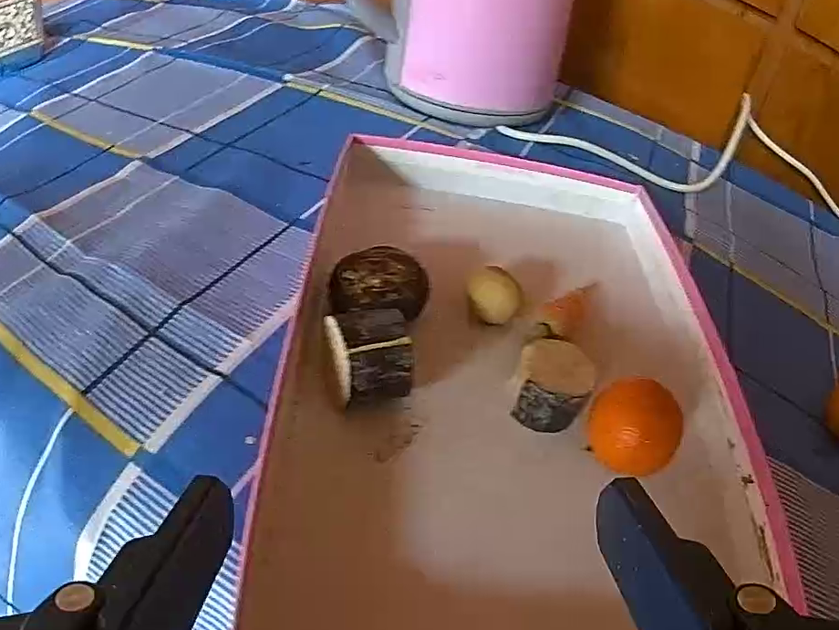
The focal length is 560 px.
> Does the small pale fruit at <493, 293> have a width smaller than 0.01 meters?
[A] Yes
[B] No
[B]
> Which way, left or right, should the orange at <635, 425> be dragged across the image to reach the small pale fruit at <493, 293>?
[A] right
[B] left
[B]
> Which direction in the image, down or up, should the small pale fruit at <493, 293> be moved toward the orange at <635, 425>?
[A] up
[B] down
[B]
